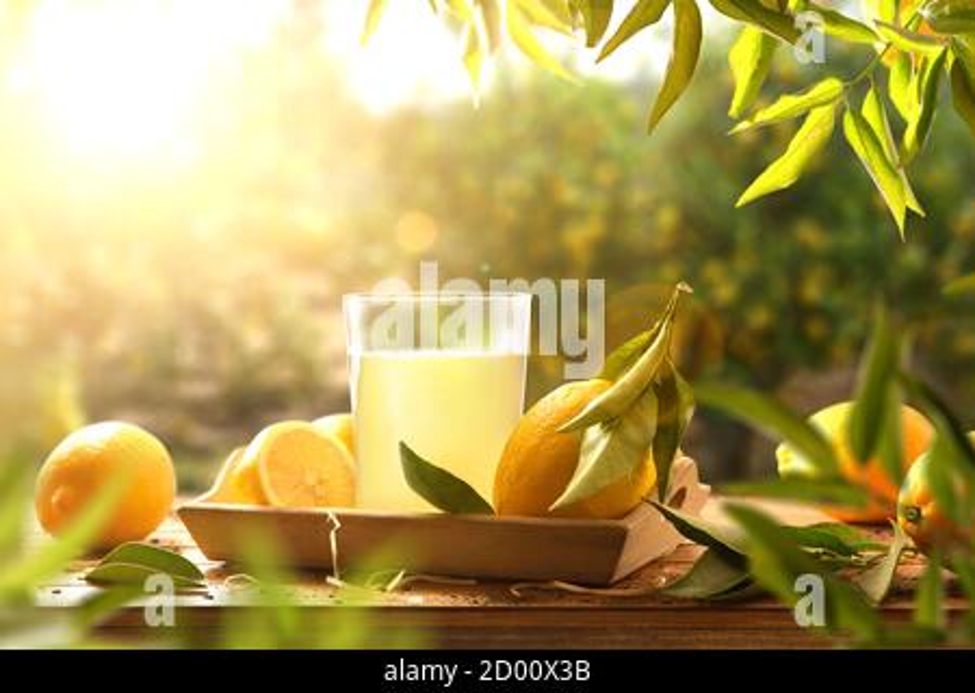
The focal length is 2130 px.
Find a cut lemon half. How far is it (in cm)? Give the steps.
Location: (302, 466)
Edge pixels: (250, 445), (354, 490)
Apparent size = √((354 − 250)² + (490 − 445)²) = 113 px
True size ≈ 5.7 cm
Distance from the camera = focal length × true size ÷ apparent size = 2130 × 5.7 ÷ 113 = 107.4 cm
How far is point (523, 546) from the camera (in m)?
0.95
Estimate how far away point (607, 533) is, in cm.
93.2
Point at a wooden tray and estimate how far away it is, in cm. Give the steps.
Location: (451, 540)
Edge pixels: (187, 527), (681, 540)
Apparent size = √((681 − 187)² + (540 − 527)²) = 494 px
True size ≈ 22.3 cm
Distance from the camera = focal length × true size ÷ apparent size = 2130 × 22.3 ÷ 494 = 96.2 cm
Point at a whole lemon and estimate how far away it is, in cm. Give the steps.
Location: (557, 462)
Edge pixels: (510, 438), (640, 501)
Apparent size = √((640 − 510)² + (501 − 438)²) = 144 px
True size ≈ 6.5 cm
Distance from the camera = focal length × true size ÷ apparent size = 2130 × 6.5 ÷ 144 = 96.1 cm
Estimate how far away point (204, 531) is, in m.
1.01
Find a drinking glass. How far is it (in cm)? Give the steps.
Location: (434, 386)
Edge pixels: (384, 507), (471, 293)
Apparent size = √((471 − 384)² + (507 − 293)²) = 231 px
True size ≈ 11.5 cm
Distance from the camera = focal length × true size ÷ apparent size = 2130 × 11.5 ÷ 231 = 106.0 cm
